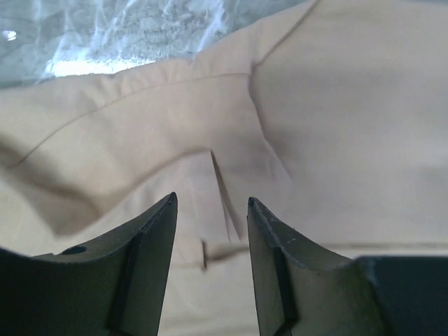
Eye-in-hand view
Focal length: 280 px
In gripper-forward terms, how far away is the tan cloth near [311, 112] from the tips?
9.6 cm
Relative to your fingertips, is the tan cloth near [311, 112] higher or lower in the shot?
higher
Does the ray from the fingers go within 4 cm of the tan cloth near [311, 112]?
no
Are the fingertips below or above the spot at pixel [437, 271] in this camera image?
above
